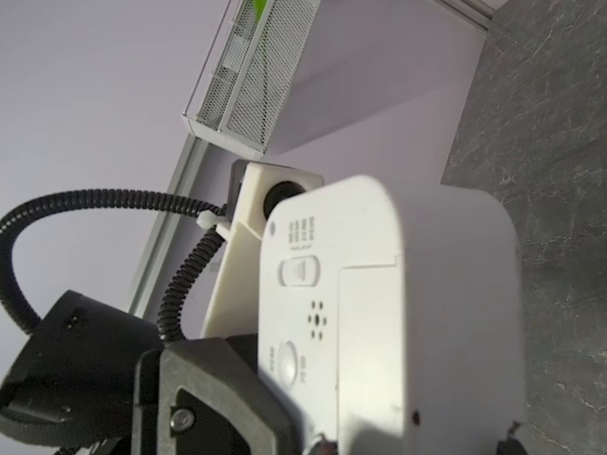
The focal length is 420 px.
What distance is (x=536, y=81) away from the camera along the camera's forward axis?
48.4 centimetres

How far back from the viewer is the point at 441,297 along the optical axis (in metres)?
0.077

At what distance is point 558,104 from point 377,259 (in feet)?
1.495

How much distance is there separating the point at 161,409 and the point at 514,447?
4.59 inches

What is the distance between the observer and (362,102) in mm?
727

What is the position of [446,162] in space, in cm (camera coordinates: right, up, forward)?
(25.6, 11.0, 71.6)

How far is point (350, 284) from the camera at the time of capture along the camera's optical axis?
9.0 centimetres

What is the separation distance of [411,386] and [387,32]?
2.456ft

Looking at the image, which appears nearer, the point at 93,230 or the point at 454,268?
the point at 454,268

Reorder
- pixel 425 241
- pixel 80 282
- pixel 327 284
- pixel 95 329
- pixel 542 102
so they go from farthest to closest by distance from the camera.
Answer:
pixel 80 282
pixel 542 102
pixel 95 329
pixel 327 284
pixel 425 241

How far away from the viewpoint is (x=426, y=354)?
7.6cm

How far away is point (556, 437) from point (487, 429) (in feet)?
0.985

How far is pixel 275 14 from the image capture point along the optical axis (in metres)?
0.588

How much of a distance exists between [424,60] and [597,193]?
47.2 cm

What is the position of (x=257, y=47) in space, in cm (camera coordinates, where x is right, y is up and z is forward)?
(-5.2, 21.8, 58.1)

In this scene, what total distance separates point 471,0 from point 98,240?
0.690 metres

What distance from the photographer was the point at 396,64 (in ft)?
2.380

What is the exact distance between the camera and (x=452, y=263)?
7.9 centimetres

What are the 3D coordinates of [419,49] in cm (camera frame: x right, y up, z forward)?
(20.8, 29.7, 72.5)

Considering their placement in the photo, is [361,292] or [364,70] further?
[364,70]

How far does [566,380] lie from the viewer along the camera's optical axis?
12.01 inches

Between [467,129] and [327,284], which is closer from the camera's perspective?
[327,284]

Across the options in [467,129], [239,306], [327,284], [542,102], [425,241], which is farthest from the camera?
[467,129]
